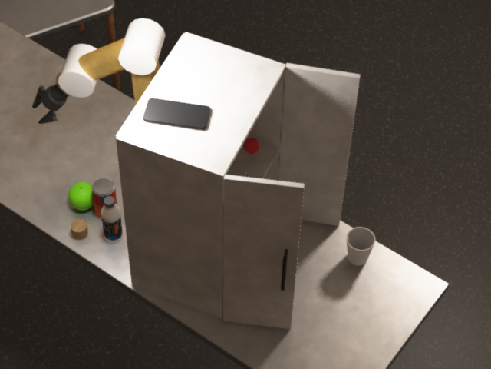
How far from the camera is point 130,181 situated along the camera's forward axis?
2878mm

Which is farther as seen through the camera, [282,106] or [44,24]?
[44,24]

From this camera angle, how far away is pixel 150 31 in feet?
9.95

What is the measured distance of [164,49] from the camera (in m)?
4.89

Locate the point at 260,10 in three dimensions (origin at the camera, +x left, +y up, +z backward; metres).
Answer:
(-0.064, 0.748, -5.040)

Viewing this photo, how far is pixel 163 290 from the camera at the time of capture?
321.9 centimetres

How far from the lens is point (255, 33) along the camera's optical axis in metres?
4.95

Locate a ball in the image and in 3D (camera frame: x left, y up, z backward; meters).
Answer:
(251, 145), at (-0.015, 0.103, -3.113)

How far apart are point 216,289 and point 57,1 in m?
1.73

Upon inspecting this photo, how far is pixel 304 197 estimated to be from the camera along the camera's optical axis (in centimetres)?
332.1

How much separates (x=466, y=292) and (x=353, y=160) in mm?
706

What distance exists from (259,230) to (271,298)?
30.2cm

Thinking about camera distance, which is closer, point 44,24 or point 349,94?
point 349,94

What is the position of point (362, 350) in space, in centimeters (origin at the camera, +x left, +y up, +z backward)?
(-31.5, -44.5, -314.9)

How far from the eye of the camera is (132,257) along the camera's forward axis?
10.350ft

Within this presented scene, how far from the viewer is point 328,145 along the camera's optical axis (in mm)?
3125

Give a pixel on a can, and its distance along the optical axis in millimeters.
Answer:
(101, 192), 3306 millimeters

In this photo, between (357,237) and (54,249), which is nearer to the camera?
(357,237)

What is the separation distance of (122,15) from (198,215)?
2.31 meters
